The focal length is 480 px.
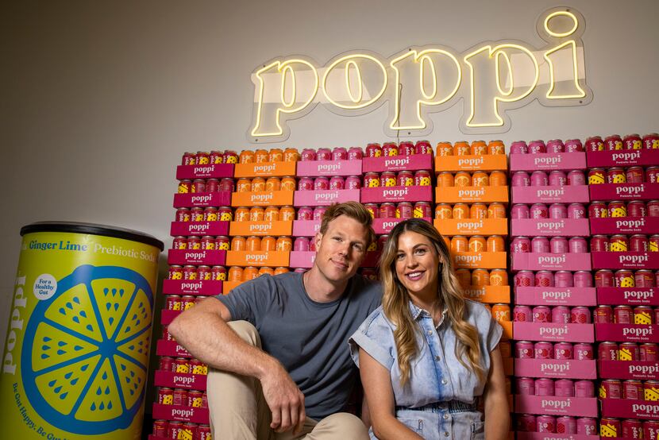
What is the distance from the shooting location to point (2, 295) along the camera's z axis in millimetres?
3504

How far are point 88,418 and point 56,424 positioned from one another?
0.14 meters

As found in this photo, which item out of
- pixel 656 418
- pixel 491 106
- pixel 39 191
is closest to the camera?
pixel 656 418

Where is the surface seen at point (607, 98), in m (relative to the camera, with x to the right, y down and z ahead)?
(1.59, -0.70, 2.74)

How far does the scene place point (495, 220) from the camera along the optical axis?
2.32m

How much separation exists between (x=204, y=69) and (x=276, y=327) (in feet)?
7.21

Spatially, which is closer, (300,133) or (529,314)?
(529,314)

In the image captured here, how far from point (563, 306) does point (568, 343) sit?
16 centimetres

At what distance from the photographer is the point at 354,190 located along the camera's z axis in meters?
2.53

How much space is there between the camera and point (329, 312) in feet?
6.75

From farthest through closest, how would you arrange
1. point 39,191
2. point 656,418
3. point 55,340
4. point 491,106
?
point 39,191, point 491,106, point 55,340, point 656,418

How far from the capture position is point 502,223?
90.9 inches

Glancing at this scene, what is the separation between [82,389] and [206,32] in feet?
8.21

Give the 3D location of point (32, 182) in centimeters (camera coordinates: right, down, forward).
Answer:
(-224, -28, 360)

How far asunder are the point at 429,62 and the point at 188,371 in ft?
7.60

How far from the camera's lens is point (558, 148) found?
2.37 m

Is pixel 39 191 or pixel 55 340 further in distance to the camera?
pixel 39 191

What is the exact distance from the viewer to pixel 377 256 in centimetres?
243

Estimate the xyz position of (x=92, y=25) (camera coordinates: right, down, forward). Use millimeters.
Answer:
(-1846, -1512, 3727)

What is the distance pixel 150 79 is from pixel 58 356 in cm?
207

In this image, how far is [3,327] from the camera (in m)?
3.45

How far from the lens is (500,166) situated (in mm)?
2398

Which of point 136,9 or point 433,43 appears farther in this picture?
point 136,9
